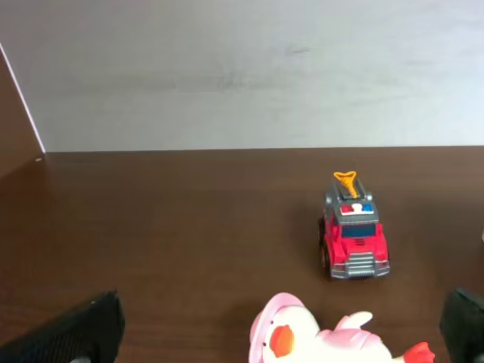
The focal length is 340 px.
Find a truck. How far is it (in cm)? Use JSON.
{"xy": [352, 239], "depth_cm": 32.9}
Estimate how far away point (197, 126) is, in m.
0.63
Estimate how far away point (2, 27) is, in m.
0.58
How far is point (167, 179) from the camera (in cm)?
55.2
